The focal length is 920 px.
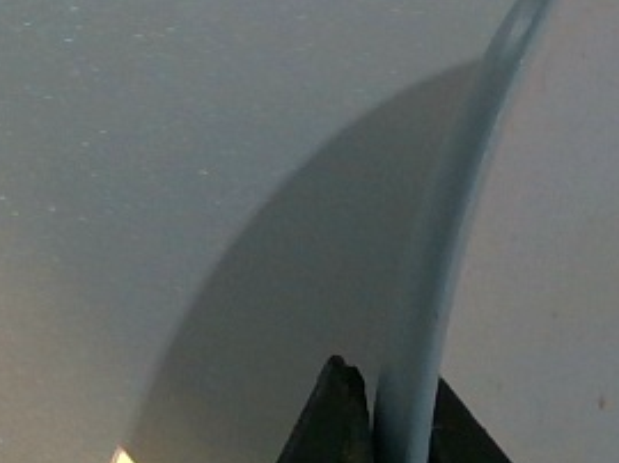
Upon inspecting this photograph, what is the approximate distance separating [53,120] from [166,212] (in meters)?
0.024

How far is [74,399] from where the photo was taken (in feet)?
0.505

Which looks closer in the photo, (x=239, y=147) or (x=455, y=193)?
(x=455, y=193)

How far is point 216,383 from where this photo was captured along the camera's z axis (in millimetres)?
164

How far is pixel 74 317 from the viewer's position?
15.3 cm

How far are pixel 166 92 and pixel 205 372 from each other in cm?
5.0

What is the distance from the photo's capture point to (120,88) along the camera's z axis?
0.498 feet

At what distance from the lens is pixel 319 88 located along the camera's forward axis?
166 millimetres

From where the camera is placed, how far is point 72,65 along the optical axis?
0.148 metres

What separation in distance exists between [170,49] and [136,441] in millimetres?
68

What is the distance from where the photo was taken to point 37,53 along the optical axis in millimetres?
146

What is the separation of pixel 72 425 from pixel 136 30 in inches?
2.64

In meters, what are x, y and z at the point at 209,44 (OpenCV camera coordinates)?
(-0.017, -0.032, 0.157)

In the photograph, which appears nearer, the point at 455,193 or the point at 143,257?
the point at 455,193

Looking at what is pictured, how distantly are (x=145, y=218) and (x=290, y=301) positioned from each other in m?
0.031

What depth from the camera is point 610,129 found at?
132 mm

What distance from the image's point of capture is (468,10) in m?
0.178

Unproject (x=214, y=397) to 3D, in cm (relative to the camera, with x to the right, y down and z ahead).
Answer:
(-1.7, 2.9, 16.4)

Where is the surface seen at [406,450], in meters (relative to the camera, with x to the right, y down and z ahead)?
(0.009, 0.019, 0.083)
